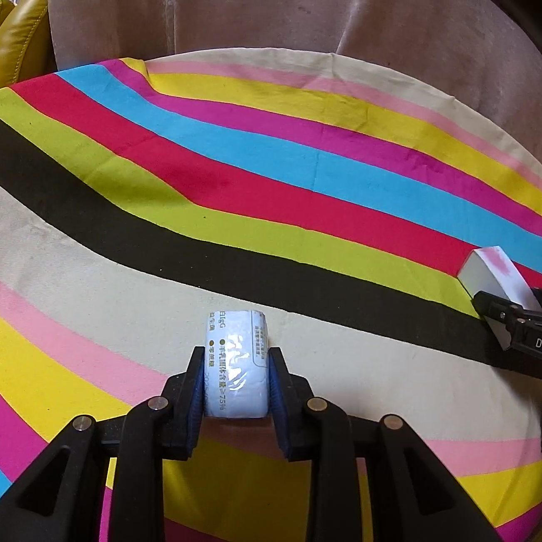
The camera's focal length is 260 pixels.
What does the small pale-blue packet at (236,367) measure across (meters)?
0.026 m
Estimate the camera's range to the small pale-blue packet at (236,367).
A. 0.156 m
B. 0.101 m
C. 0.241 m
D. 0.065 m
B. 0.101 m
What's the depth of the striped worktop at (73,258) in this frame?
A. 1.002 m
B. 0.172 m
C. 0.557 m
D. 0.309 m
B. 0.172 m
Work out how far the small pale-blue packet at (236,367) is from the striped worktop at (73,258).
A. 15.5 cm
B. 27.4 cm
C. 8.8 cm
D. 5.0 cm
A. 15.5 cm
